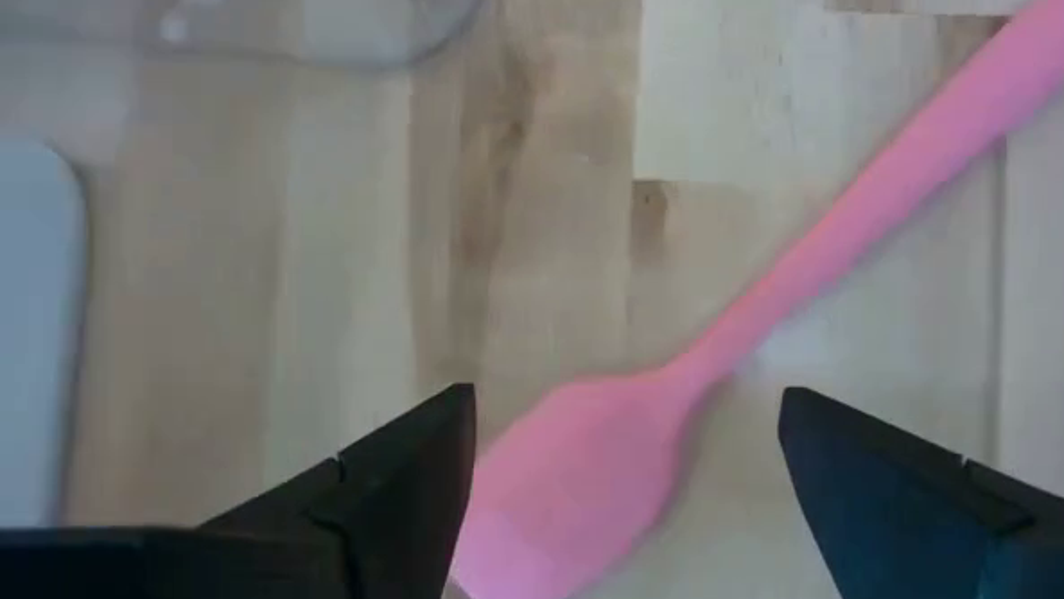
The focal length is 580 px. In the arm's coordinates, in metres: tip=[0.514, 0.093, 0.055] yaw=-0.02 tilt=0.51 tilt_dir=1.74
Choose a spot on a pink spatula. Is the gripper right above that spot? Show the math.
Pink spatula: pixel (718, 341)
Spot straight below the gripper: (635, 407)
Error right in the picture ≈ 0.020 m
Error up in the picture ≈ 0.015 m
Picture right, in the arm's axes = (cos(yaw), sin(yaw)) = (cos(-0.02), sin(-0.02)) = (1.000, -0.020)
Picture up, in the arm's axes = (-sin(yaw), cos(yaw)) = (0.020, 1.000)
Move = error right * picture right + error up * picture up = 0.020 * (1.000, -0.020) + 0.015 * (0.020, 1.000) = (0.020, 0.015) m
New position = tip + move = (0.514, 0.093) + (0.020, 0.015) = (0.534, 0.108) m
Length of the move = sqrt(0.020^2 + 0.015^2) = 0.025 m
Lined up (within 0.02 m)? 0.025 >= 0.02, so no
